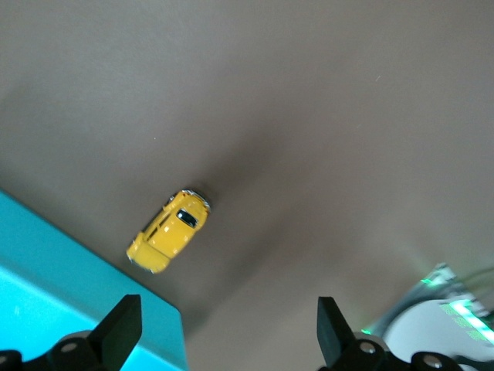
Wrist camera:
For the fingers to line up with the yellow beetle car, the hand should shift 6.1 cm to the left.
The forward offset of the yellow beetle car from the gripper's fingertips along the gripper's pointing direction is 16.2 cm.
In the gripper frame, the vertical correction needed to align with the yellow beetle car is 2.1 cm up.
